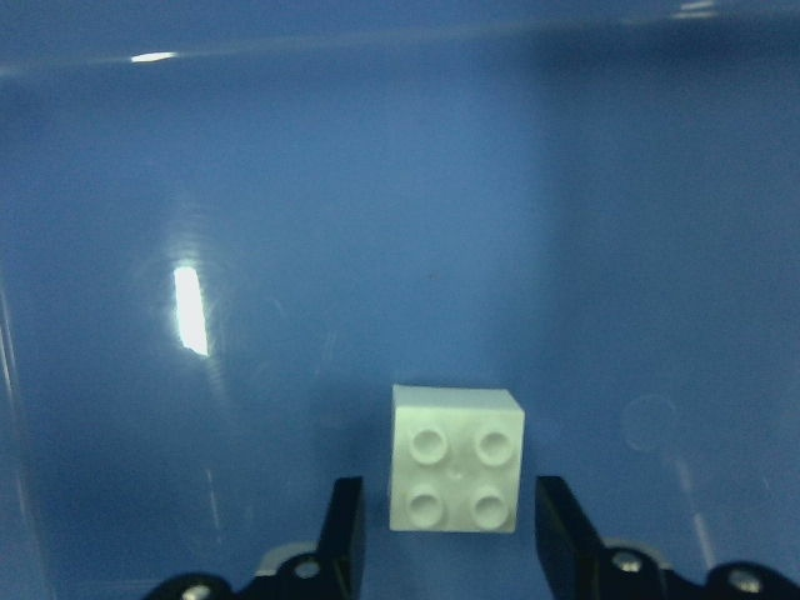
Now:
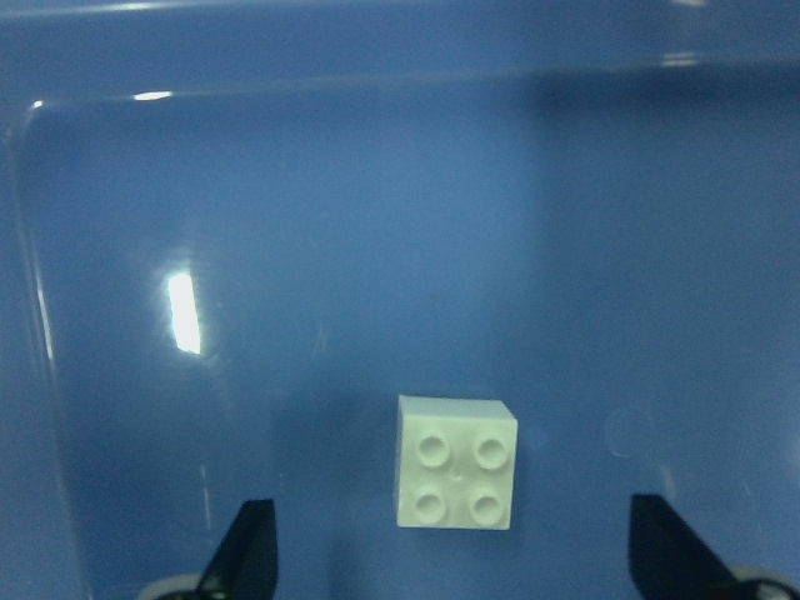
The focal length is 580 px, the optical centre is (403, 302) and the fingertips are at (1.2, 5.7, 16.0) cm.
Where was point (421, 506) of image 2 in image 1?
[416, 508]
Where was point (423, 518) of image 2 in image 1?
[417, 520]
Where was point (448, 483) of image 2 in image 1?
[446, 481]
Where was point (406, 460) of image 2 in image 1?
[398, 457]
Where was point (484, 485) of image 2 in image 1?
[487, 483]
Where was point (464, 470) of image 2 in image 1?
[464, 467]
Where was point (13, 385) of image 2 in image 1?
out of view
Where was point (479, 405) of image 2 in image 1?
[481, 395]
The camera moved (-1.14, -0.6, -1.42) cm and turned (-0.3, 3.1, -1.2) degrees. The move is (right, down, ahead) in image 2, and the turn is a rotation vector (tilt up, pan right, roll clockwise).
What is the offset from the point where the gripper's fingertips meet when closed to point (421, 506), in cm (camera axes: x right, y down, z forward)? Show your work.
In image 1: (416, 508)
Lens distortion: small
Without the rotation = (416, 508) rotated by (0.3, -3.1, 1.2) degrees = (380, 505)
Disparity in x = 380 - 421 = -41 px
Pixels from centre = 380 - 403 = -23 px
Depth = (focal length * move right - pixels from centre * move ahead) / disparity = (580 * (-1.14) - (-23) * (-1.42)) / (-41) = (-661.2 - 32.66) / (-41) = -693.86 / (-41) = 16.9 cm
Right of the camera = (x - centre x) * depth / focal length = (421 - 403) * 16.9 / 580 = 0.5 cm
Down from the camera = (y - centre y) * depth / focal length = (506 - 302) * 16.9 / 580 = 5.9 cm
Offset = (right, down, depth) - fingertips = (0.5, 5.9, 16.9) - (1.2, 5.7, 16.0) = (-0.7, 0.2, 0.9) cm
Would closing now pinch that exact spot? maybe
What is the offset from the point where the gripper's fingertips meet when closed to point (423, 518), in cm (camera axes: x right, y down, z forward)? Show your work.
In image 1: (417, 520)
Lens distortion: small
Without the rotation = (417, 520) rotated by (0.3, -3.1, 1.2) degrees = (381, 517)
Disparity in x = 381 - 423 = -42 px
Pixels from centre = 381 - 403 = -22 px
Depth = (focal length * move right - pixels from centre * move ahead) / disparity = (580 * (-1.14) - (-22) * (-1.42)) / (-42) = (-661.2 - 31.24) / (-42) = -692.44 / (-42) = 16.5 cm
Right of the camera = (x - centre x) * depth / focal length = (423 - 403) * 16.5 / 580 = 0.6 cm
Down from the camera = (y - centre y) * depth / focal length = (518 - 302) * 16.5 / 580 = 6.1 cm
Offset = (right, down, depth) - fingertips = (0.6, 6.1, 16.5) - (1.2, 5.7, 16.0) = (-0.6, 0.4, 0.5) cm
Would closing now pinch that exact spot? yes
